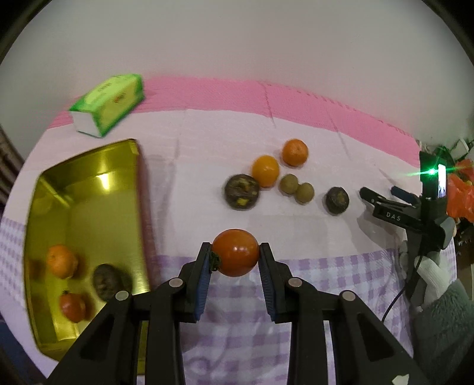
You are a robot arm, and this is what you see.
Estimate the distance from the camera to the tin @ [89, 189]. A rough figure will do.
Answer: ~19cm.
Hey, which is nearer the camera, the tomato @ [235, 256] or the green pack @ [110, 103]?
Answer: The tomato.
